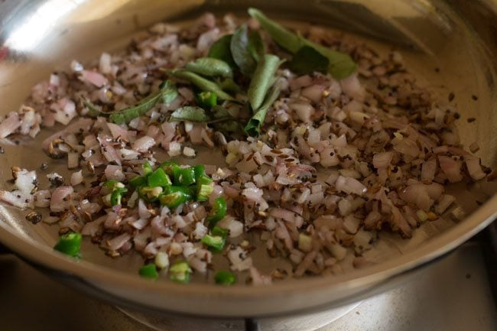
1. Depth estimate for the curry leaf near (297, 42), please. Use a full sentence.
The range from the camera to the curry leaf near (297, 42) is 35.9 cm.
2. Check which of the green chili slice near (217, 211) and the surface at (6, 89) is farther from the camera. Use a full sentence.
Comparing how far the green chili slice near (217, 211) and the surface at (6, 89) are from the camera, the farther is the surface at (6, 89).
3. Checking: how far is the curry leaf near (297, 42) from the green chili slice near (217, 211)? Use a full sentence.
The distance of the curry leaf near (297, 42) from the green chili slice near (217, 211) is about 9.9 cm.
4. how far away is the surface at (87, 202) from the camera in this shot
Use a full sentence.
The camera sees the surface at (87, 202) at a depth of 30.6 cm.
5. How far off is the surface at (225, 90) from whoever took this picture? Use a full sentence.
The depth of the surface at (225, 90) is 34.2 cm.
6. what depth is the surface at (1, 267) at
Use a full sentence.
From the viewpoint of this photo, the surface at (1, 267) is 31.9 cm away.
7. Can you estimate how far the surface at (1, 267) is from the surface at (6, 89)? Use a full sentence.
The straight-line distance between the surface at (6, 89) and the surface at (1, 267) is 7.7 cm.
